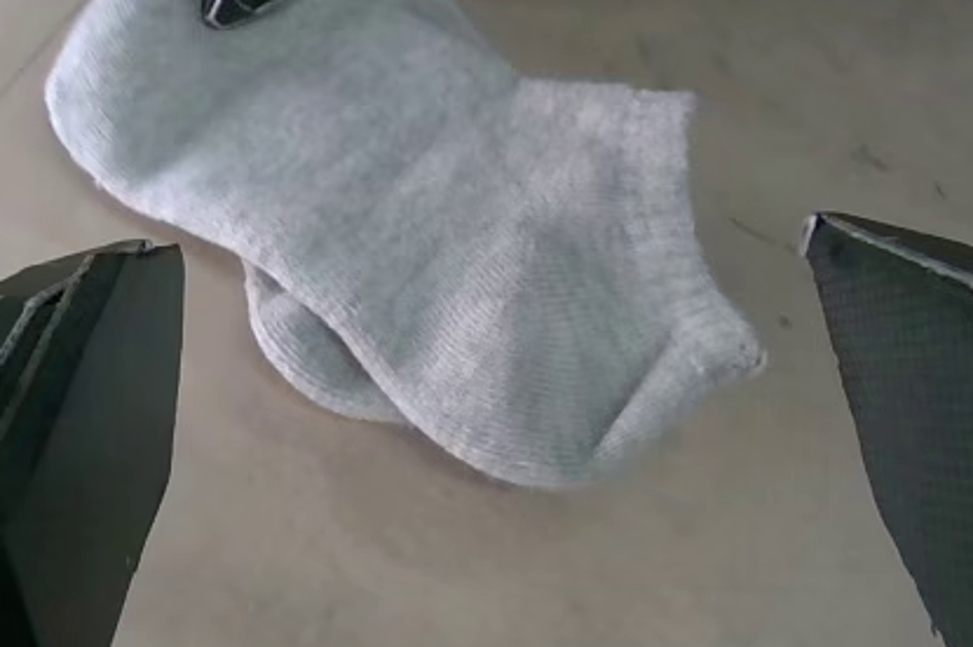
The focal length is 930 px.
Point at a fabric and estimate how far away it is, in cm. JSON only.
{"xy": [463, 235], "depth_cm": 19.3}
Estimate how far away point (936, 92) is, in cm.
22.0
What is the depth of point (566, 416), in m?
0.169
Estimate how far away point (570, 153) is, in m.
0.202
